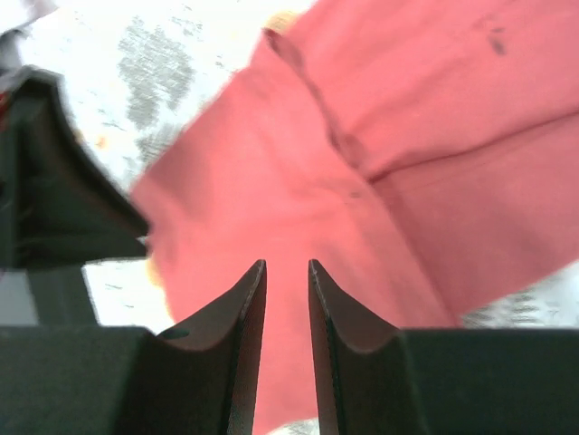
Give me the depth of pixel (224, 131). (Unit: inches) 12.2 in
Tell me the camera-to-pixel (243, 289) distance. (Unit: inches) 4.2 in
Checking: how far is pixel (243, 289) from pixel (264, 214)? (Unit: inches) 7.0 in
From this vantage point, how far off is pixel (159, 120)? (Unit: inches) 14.1 in
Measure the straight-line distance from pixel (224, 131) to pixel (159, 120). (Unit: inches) 3.6 in
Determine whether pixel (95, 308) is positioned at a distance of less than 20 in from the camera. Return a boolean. true
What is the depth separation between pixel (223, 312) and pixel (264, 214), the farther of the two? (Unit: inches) 7.6 in
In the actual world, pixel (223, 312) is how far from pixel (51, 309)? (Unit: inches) 18.2 in
